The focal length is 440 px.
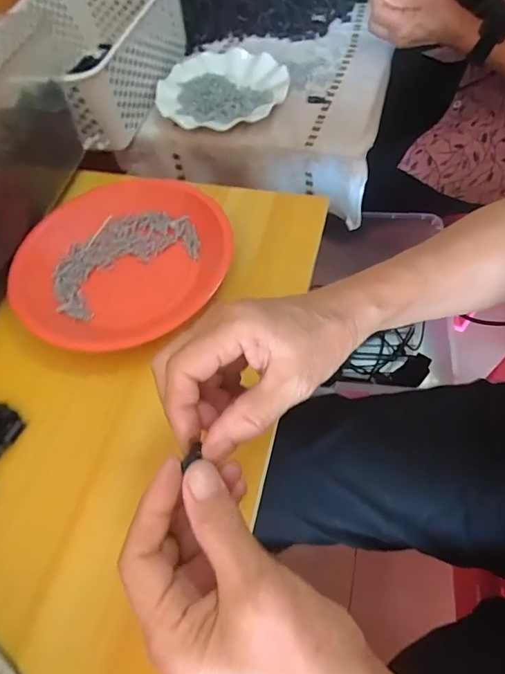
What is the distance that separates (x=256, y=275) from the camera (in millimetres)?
528

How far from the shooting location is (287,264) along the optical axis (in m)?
0.519

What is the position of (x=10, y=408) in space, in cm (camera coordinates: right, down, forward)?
(-18.8, 5.4, 36.4)

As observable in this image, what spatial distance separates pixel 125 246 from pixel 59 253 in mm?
62

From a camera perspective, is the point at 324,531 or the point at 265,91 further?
the point at 265,91

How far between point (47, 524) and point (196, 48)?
2.334ft

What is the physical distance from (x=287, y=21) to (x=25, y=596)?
82.0 centimetres

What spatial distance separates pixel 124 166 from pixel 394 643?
765 mm

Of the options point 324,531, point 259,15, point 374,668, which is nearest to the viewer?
point 374,668

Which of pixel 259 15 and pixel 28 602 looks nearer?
pixel 28 602

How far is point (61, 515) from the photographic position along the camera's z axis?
1.063ft

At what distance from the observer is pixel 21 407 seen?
1.194 feet

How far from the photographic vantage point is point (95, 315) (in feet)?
1.313

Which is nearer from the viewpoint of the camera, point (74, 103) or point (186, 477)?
point (186, 477)

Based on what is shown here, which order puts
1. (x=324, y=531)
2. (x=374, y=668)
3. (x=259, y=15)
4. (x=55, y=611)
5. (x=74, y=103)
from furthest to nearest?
(x=259, y=15)
(x=74, y=103)
(x=324, y=531)
(x=55, y=611)
(x=374, y=668)

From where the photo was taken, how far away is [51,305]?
0.401 m

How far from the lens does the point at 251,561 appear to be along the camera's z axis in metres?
0.201

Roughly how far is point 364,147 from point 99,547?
0.505 metres

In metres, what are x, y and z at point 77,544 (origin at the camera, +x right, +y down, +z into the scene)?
(-0.115, 0.136, 0.313)

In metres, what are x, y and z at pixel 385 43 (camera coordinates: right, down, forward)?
(0.198, -0.439, 0.606)

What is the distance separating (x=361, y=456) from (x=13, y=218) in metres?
0.382

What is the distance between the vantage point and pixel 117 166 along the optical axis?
65.0 centimetres

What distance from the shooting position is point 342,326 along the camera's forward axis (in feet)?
0.849
